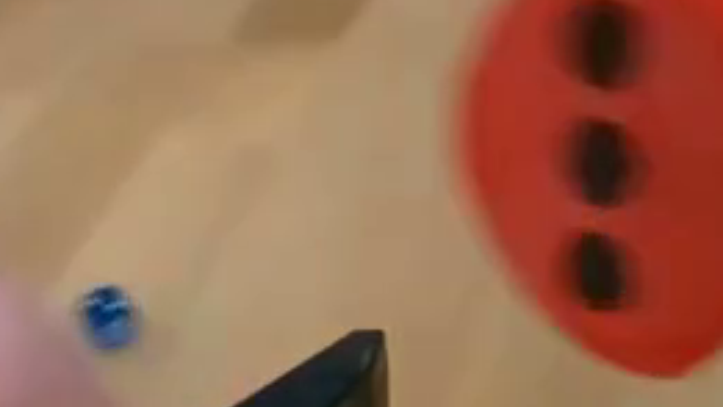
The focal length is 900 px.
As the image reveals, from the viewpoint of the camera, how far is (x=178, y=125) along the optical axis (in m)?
0.382

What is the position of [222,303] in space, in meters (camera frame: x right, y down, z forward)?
(-0.047, 0.035, 0.324)

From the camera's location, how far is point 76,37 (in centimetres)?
41.9

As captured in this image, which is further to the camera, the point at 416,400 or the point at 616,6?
the point at 416,400

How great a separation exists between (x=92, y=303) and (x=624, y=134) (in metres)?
0.205

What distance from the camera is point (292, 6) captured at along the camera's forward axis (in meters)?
0.438

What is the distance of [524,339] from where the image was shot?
1.027 feet

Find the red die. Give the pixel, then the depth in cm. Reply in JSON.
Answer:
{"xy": [718, 109], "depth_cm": 16.0}

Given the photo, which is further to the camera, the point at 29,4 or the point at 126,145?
the point at 29,4

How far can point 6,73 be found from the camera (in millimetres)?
402

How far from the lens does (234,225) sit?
34.7 cm

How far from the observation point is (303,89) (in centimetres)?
39.8

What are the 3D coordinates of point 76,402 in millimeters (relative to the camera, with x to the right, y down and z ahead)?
(-67, 48, 227)

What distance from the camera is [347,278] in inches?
13.03

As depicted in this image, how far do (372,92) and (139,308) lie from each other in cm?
13.9

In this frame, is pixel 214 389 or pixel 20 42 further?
pixel 20 42

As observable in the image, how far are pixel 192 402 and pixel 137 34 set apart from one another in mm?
192

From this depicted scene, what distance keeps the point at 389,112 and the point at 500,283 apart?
0.100m
